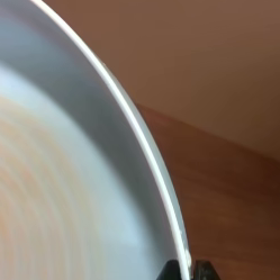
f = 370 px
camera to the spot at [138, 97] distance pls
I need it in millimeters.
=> 572mm
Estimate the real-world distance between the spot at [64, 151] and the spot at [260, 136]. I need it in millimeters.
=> 647mm
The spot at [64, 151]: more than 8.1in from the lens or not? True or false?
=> false
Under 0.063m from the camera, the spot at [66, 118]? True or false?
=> false
